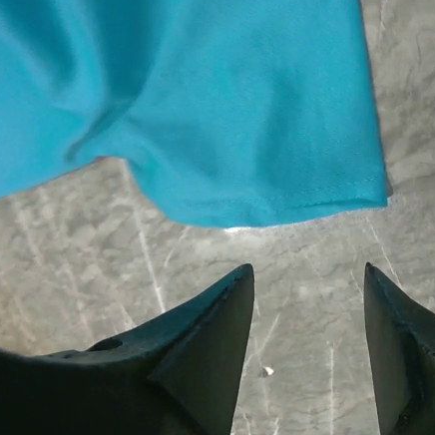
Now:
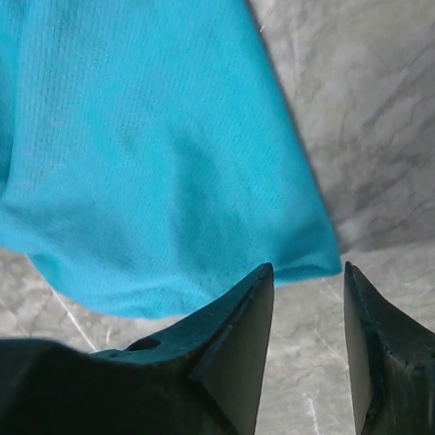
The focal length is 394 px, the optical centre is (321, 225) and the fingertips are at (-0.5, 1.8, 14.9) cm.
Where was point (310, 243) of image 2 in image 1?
[364, 179]
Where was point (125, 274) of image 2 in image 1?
[210, 182]
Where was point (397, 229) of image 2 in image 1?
out of view
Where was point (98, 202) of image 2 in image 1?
[201, 120]
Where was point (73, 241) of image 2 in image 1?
[173, 150]
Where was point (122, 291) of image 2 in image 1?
[201, 199]
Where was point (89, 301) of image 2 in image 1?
[171, 206]
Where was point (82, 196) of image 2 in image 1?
[190, 114]
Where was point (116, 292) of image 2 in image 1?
[196, 200]
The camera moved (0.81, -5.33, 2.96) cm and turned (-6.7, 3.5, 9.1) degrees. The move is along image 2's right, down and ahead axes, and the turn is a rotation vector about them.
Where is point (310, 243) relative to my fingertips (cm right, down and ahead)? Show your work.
In image 1: (364, 179)
Lens distortion: small
With the camera's turn undone = (364, 179) rotated by (6.7, -3.5, -9.1) degrees = (329, 127)
Disparity in y = 127 − 243 = -116 px
Pixels from centre = 127 − 225 = -98 px
Depth = (focal length × move down − pixels from centre × move ahead) ÷ disparity = (394 × (-5.33) − (-98) × 2.96) ÷ (-116) = (-2100.02 − (-290.08)) ÷ (-116) = -1809.94 ÷ (-116) = 15.6 cm
Right of the camera = (x − centre x) × depth ÷ focal length = (310 − 321) × 15.6 ÷ 394 = -0.4 cm
Down from the camera = (y − centre y) × depth ÷ focal length = (243 − 225) × 15.6 ÷ 394 = 0.7 cm
From the fingertips = (right, down, depth) − fingertips = (-0.4, 0.7, 15.6) − (-0.5, 1.8, 14.9) = (0.1, -1.1, 0.7) cm
Between the fingers? maybe
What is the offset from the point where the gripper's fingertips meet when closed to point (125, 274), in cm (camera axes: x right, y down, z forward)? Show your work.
In image 1: (210, 182)
Lens distortion: small
With the camera's turn undone = (210, 182) rotated by (6.7, -3.5, -9.1) degrees = (172, 154)
Disparity in y = 154 − 274 = -120 px
Pixels from centre = 154 − 225 = -71 px
Depth = (focal length × move down − pixels from centre × move ahead) ÷ disparity = (394 × (-5.33) − (-71) × 2.96) ÷ (-120) = (-2100.02 − (-210.16)) ÷ (-120) = -1889.86 ÷ (-120) = 15.7 cm
Right of the camera = (x − centre x) × depth ÷ focal length = (125 − 321) × 15.7 ÷ 394 = -7.8 cm
Down from the camera = (y − centre y) × depth ÷ focal length = (274 − 225) × 15.7 ÷ 394 = 2.0 cm
From the fingertips = (right, down, depth) − fingertips = (-7.8, 2.0, 15.7) − (-0.5, 1.8, 14.9) = (-7.3, 0.2, 0.8) cm
Between the fingers? no
